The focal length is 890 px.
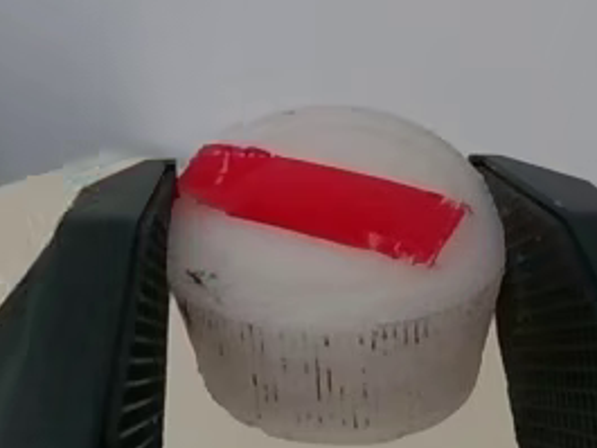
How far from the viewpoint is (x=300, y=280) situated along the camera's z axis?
8.3 cm

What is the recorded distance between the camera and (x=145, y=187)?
0.09 meters

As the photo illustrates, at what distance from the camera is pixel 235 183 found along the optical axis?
0.09 m

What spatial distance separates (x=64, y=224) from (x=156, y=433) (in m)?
0.02

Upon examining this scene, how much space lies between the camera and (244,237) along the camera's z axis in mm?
87

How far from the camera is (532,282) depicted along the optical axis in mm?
88

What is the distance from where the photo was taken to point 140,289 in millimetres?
73

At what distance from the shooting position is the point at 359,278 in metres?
0.08

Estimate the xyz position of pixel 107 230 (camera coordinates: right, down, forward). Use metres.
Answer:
(-0.017, 0.001, 0.078)

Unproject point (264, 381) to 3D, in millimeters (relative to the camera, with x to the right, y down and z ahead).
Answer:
(-3, 15, 88)

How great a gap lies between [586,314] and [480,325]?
0.01 metres

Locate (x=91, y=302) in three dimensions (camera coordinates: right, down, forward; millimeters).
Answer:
(-16, 6, 69)

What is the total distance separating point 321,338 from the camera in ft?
0.27

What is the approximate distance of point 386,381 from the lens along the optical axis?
3.40 inches
